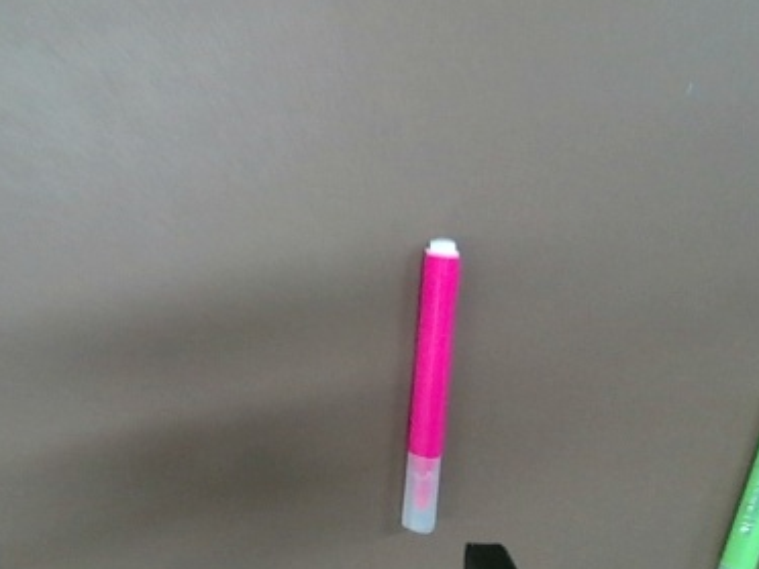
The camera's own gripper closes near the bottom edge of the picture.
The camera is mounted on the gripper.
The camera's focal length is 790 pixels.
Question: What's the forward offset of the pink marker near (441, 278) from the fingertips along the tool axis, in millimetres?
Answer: Roughly 184 millimetres.

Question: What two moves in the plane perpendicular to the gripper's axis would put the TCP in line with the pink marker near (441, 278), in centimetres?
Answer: Right: 7.9 centimetres, up: 3.9 centimetres.

